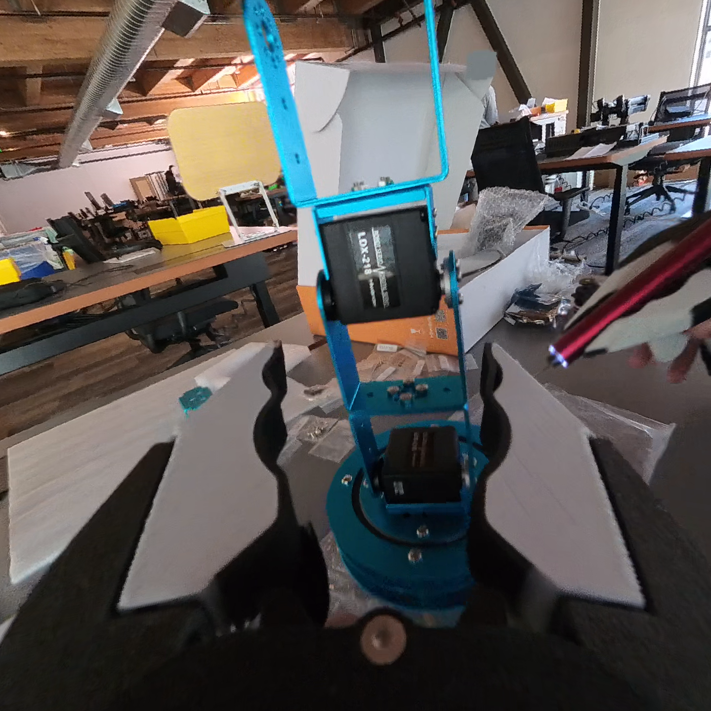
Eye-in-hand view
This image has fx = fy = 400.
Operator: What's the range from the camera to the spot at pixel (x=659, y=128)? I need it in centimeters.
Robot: The camera is 299.0 centimeters from the spot at pixel (x=659, y=128).
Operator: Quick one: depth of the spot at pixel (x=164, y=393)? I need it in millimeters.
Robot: Looks like 593 millimeters.
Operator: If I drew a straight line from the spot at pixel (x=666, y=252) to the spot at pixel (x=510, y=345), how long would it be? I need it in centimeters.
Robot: It comes to 24.9 centimeters.
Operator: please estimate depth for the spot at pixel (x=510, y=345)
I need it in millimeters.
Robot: Estimated at 502 millimeters.
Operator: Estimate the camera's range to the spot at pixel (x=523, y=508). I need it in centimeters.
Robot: The depth is 7.0 centimeters.
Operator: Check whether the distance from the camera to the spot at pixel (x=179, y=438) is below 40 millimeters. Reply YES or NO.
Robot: NO
